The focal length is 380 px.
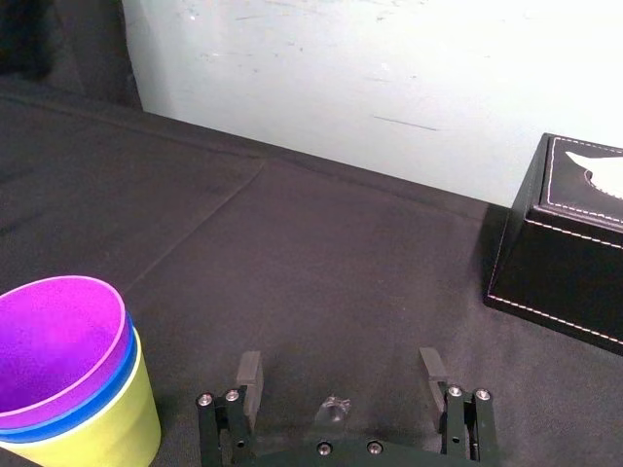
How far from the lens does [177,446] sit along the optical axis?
0.218m

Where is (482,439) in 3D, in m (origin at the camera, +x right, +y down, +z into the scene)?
(0.060, 0.072, 0.138)

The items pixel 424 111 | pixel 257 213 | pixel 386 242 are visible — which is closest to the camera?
pixel 386 242

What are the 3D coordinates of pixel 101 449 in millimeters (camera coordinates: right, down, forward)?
(-91, 90, 161)

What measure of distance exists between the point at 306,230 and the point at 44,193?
284 mm

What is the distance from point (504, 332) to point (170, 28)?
855 mm

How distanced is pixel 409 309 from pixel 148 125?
443mm

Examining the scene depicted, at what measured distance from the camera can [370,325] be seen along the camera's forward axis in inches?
11.30

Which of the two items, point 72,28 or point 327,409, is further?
point 72,28

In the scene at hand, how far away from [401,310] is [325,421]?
0.349ft

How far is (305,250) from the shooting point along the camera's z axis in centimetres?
34.8

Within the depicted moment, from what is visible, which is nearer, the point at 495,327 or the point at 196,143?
the point at 495,327

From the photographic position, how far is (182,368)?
255 millimetres

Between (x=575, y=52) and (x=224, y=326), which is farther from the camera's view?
(x=575, y=52)

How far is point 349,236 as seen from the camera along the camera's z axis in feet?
1.195

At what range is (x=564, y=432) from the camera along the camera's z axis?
0.230 m

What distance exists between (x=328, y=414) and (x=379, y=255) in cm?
15.4

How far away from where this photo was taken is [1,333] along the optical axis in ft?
0.535

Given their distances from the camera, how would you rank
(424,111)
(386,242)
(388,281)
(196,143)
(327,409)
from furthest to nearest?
(424,111) → (196,143) → (386,242) → (388,281) → (327,409)

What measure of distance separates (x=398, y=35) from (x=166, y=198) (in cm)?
45.3

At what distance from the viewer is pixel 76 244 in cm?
34.4

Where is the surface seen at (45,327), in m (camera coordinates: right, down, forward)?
(-0.127, 0.041, 0.179)

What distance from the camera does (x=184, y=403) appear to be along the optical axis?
0.237m
